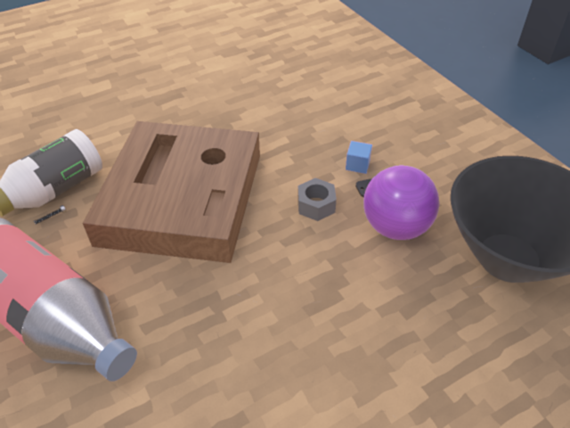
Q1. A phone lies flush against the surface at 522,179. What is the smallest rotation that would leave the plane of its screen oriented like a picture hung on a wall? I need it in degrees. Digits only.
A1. 28

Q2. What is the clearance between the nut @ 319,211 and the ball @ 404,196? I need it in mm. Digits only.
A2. 30

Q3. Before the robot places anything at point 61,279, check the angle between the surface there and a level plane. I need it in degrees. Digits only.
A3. 25

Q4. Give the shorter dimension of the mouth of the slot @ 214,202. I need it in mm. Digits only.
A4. 14

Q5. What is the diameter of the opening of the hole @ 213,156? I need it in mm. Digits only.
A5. 27

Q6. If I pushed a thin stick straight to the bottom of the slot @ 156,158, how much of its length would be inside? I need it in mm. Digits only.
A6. 17

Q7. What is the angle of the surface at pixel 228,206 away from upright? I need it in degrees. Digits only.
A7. 90

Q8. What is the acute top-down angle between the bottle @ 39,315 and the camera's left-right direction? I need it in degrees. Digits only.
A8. 37

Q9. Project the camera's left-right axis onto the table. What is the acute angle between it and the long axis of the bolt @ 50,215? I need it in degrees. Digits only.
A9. 39

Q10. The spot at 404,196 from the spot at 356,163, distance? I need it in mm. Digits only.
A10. 120

